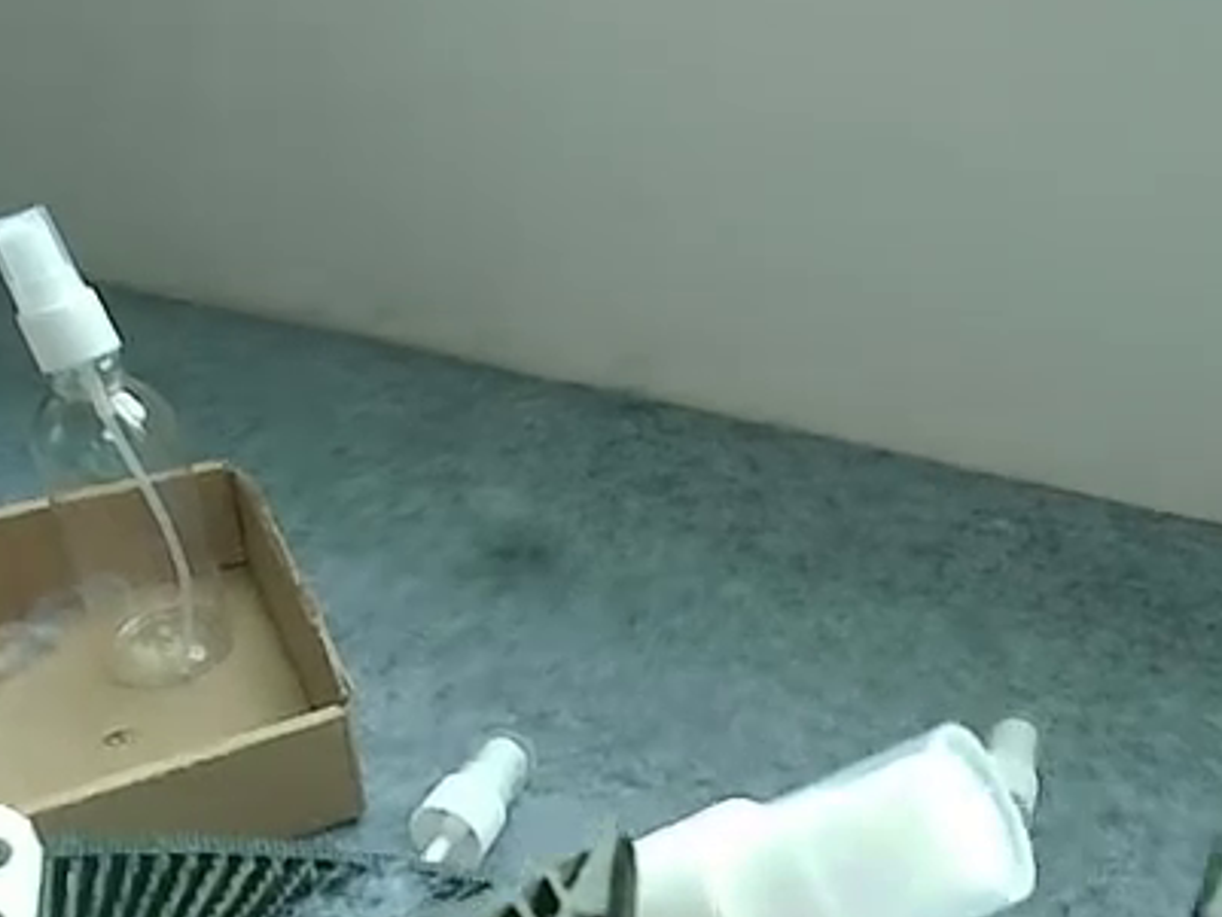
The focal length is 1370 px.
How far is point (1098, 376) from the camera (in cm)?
52.5
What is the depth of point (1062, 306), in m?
0.52
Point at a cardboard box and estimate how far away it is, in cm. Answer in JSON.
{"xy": [245, 747], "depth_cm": 36.3}
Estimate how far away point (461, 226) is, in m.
0.60
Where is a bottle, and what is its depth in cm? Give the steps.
Position in the image: (102, 428)
Edges: (26, 212), (189, 678)
Size in pixels = √((189 - 26)² + (678 - 212)²) = 494 px
True size ≈ 14.9 cm
Distance = focal length · true size / size in pixels = 1370 · 14.9 / 494 = 41.3 cm
